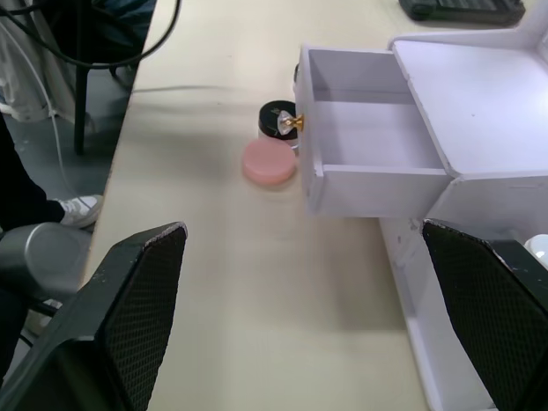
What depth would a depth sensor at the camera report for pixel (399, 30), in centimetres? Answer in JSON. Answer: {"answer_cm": 56.4}
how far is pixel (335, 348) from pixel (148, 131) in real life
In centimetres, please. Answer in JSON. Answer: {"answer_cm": 29.3}
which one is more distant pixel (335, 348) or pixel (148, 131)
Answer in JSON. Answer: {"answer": "pixel (148, 131)"}
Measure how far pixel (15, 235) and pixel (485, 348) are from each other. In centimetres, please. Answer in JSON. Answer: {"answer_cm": 48.7}
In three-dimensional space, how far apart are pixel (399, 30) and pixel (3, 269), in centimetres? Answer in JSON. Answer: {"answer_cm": 65.7}
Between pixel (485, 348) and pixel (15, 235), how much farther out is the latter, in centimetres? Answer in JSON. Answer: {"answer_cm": 33.4}
